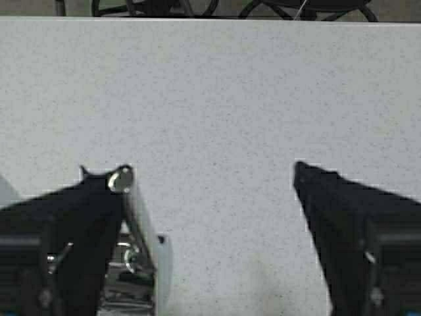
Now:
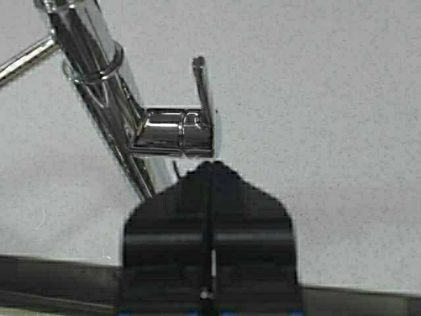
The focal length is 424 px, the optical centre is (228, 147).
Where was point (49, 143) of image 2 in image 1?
out of view
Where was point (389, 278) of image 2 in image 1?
out of view
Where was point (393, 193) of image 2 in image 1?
out of view
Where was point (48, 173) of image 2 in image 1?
out of view
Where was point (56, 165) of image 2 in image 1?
out of view
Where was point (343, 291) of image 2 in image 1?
out of view
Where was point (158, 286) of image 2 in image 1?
on the gripper
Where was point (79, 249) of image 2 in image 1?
out of view
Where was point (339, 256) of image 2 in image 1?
out of view
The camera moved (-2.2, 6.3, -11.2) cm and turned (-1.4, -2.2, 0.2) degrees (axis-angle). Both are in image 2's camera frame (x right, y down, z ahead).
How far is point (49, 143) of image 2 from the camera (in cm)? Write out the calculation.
In image 1: out of view, so can't triangulate
Estimated depth ~ 30.3 cm
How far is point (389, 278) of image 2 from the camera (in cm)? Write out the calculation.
In image 1: out of view, so can't triangulate
Estimated depth ~ 23.2 cm
